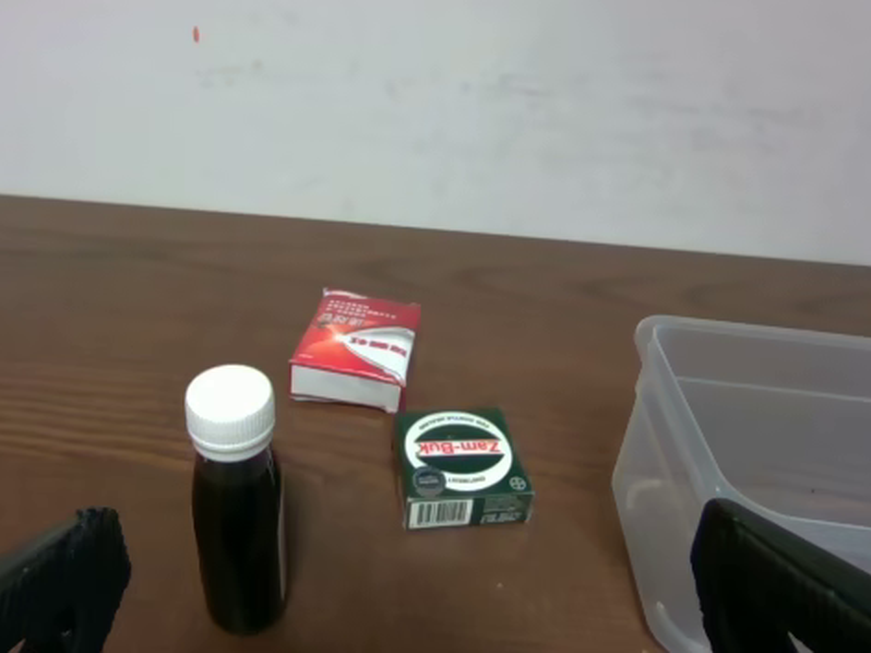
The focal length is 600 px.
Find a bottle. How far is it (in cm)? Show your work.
Location: (237, 497)
Opposite edges: (193, 502), (283, 496)
Apparent size = sqrt((283 - 193)^2 + (502 - 496)^2) = 90 px
Actual size ≈ 3.2 cm
Depth = focal length * actual size / apparent size = 600 * 3.2 / 90 = 21.3 cm
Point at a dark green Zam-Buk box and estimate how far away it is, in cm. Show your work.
Location: (462, 476)
Opposite edges: (400, 471), (520, 463)
Apparent size = sqrt((520 - 400)^2 + (471 - 463)^2) = 120 px
Actual size ≈ 6.1 cm
Depth = focal length * actual size / apparent size = 600 * 6.1 / 120 = 30.5 cm
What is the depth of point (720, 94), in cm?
53.5
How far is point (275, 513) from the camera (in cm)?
22.5
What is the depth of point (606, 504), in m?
0.32
